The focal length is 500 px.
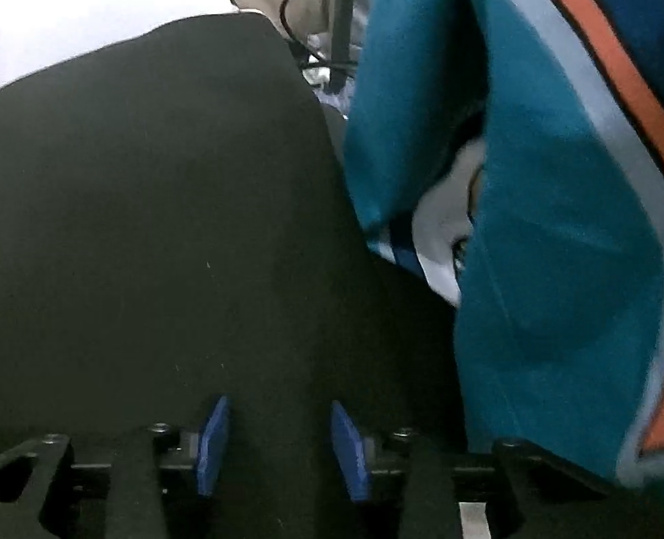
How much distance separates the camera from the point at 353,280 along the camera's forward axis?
0.666 feet

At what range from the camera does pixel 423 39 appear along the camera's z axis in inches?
6.05

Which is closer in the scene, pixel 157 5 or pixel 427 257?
pixel 427 257

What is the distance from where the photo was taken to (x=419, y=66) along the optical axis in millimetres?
162

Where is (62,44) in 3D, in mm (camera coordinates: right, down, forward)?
(-190, -166, 299)

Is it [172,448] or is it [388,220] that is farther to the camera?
[388,220]

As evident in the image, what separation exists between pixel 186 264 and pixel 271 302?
0.04m

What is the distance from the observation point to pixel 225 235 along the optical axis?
19.4 centimetres

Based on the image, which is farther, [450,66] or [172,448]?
[450,66]

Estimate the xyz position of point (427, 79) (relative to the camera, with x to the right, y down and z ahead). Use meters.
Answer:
(0.034, -0.065, 0.163)

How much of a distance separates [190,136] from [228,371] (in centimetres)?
11.3

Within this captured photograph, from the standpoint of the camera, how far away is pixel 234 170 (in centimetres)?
21.2

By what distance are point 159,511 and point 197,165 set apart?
0.17 meters

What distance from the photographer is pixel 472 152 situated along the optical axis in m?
0.19

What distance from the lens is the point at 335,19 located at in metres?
0.46

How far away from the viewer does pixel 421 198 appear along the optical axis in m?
0.21

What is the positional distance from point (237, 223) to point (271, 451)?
0.09m
